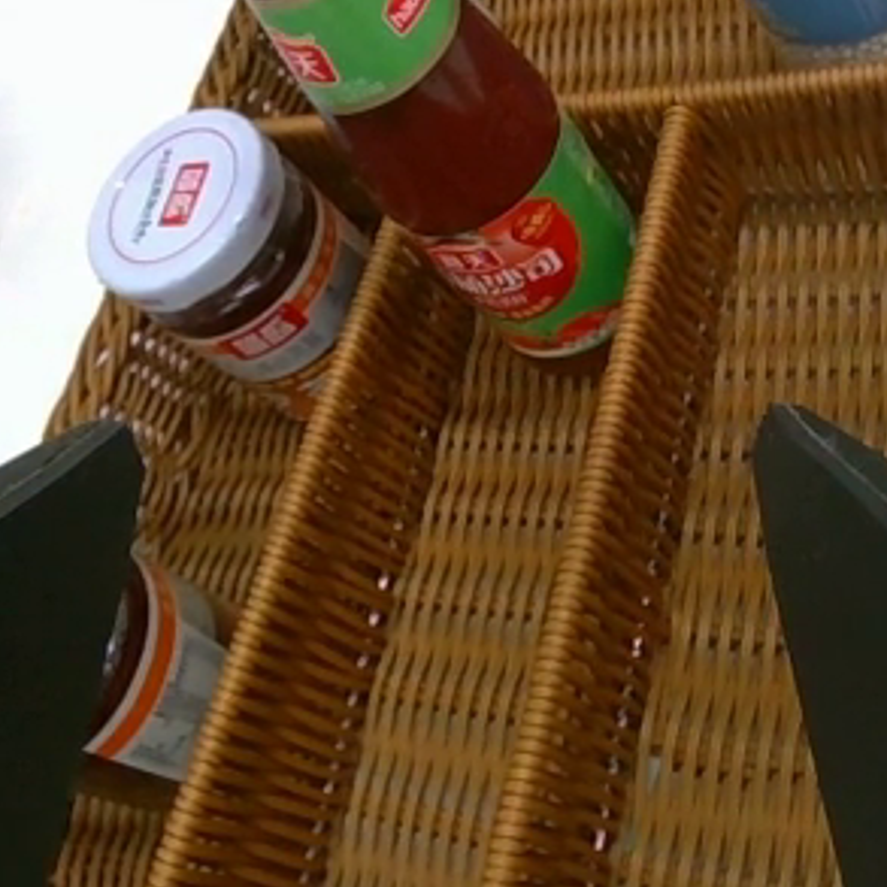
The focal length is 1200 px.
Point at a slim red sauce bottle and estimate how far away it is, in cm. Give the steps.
Location: (455, 131)
Edges: (332, 122), (485, 13)
Apparent size = sqrt((485 - 332)^2 + (122 - 13)^2) = 188 px
Actual size ≈ 4.3 cm
Distance = focal length * actual size / apparent size = 1200 * 4.3 / 188 = 27.4 cm
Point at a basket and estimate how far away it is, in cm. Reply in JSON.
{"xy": [510, 579], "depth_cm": 33.4}
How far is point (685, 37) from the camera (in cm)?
41.1
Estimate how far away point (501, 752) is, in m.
0.310
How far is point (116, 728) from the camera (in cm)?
28.8
